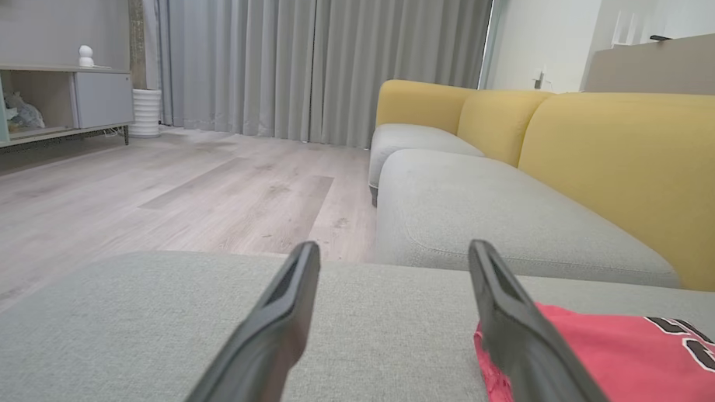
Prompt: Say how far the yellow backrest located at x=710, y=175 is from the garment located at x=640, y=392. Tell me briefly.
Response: Estimated: 0.70 m.

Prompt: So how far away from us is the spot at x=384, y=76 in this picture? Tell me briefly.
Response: About 3.61 m from the camera.

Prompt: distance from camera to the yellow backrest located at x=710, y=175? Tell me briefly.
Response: Close to 0.67 m.

